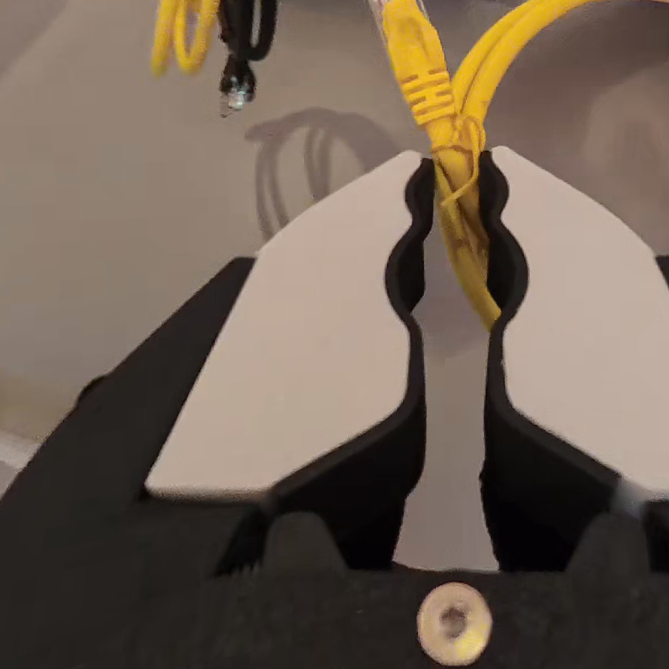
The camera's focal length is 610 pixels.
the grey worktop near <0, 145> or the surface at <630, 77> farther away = The grey worktop near <0, 145>.
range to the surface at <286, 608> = 58 millimetres.
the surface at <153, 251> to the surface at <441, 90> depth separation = 291 millimetres.
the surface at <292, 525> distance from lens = 66 millimetres.
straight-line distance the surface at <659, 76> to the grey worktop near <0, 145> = 465 millimetres.
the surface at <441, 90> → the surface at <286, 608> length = 105 millimetres.
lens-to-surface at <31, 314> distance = 421 millimetres.
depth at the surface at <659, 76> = 380 millimetres.
